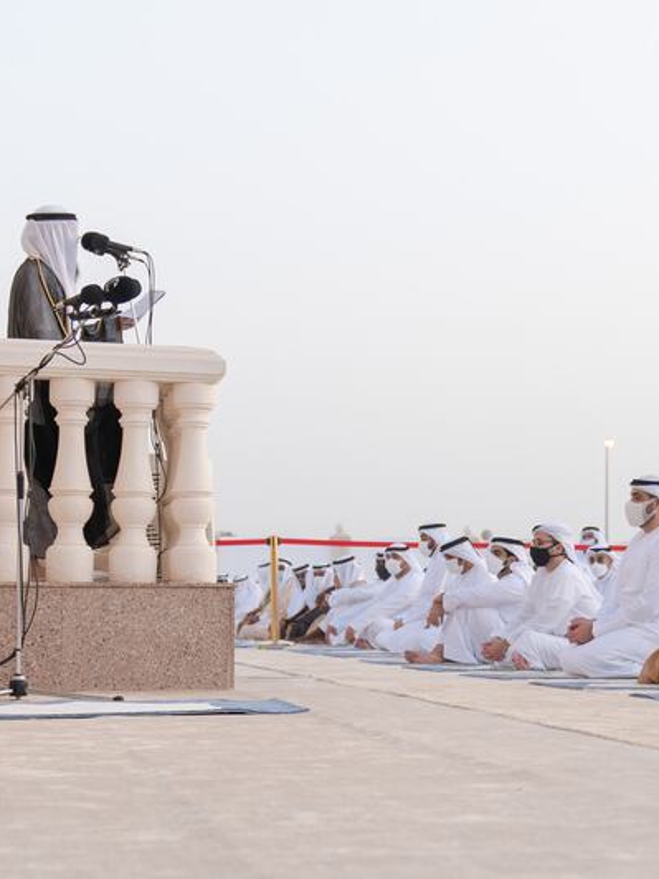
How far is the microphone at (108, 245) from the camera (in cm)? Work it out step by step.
Edges: (88, 231), (140, 252)
True size across the view ~ 24.1 cm
Size in the image = sqrt((140 - 88)**2 + (252 - 231)**2) = 56 px
Focal length ~ 1890 px
Distance from the camera = focal length * true size / size in the image = 1890 * 24.1 / 56 = 813.4 cm
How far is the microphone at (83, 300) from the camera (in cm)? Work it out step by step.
Edges: (66, 300), (109, 300)
True size across the view ~ 16.7 cm
Size in the image = 109 - 66 = 43 px
Distance from the camera = focal length * true size / size in the image = 1890 * 16.7 / 43 = 734.0 cm
